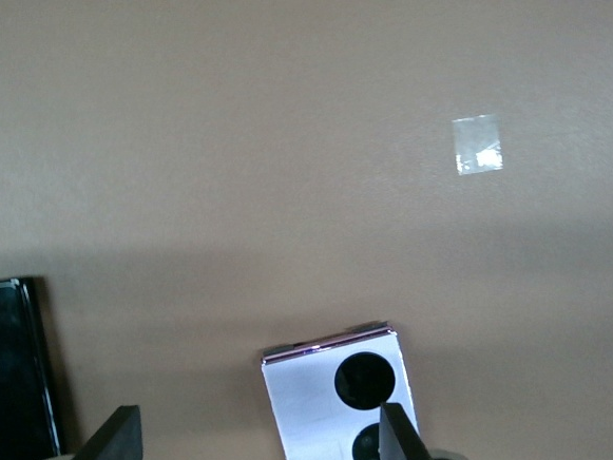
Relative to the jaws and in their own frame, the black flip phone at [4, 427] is 14.5 centimetres left, 3.6 centimetres down and 5.4 centimetres forward.
